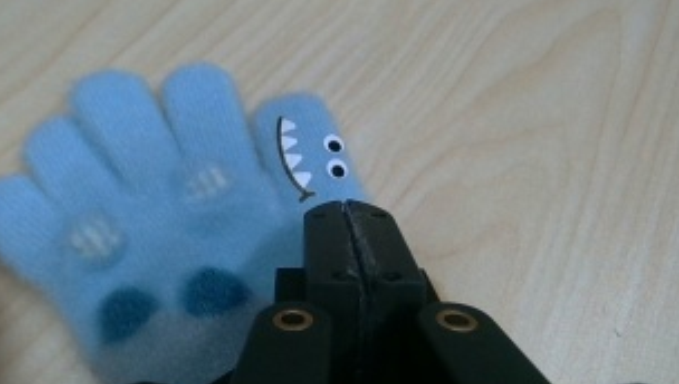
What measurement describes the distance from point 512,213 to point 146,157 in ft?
0.320

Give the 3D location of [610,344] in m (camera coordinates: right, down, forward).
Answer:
(0.064, 0.037, 0.119)

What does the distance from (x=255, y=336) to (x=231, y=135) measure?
74mm

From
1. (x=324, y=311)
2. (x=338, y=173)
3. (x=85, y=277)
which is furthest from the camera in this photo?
(x=338, y=173)

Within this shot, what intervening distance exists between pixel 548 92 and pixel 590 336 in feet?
0.241

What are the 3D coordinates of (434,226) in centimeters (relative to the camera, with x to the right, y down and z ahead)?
(2.4, 0.9, 12.8)

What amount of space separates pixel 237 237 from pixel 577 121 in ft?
0.344

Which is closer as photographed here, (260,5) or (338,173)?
(338,173)

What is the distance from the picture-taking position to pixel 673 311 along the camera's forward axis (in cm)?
12.4

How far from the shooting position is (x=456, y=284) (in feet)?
0.397

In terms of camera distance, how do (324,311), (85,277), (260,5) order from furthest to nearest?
(260,5)
(85,277)
(324,311)

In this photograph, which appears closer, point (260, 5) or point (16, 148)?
point (16, 148)

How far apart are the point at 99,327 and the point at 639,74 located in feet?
0.565

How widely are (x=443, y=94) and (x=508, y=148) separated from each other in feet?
0.081

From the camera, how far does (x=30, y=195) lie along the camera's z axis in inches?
4.56

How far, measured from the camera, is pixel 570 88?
155mm

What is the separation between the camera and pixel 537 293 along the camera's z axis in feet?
0.402

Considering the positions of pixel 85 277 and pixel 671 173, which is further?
pixel 671 173

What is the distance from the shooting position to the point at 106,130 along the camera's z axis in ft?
0.407

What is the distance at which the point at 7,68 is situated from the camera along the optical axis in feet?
0.446

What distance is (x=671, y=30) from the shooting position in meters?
0.172

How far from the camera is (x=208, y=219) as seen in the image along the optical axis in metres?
0.118

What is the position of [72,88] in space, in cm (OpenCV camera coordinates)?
(-7.7, -3.0, 13.5)
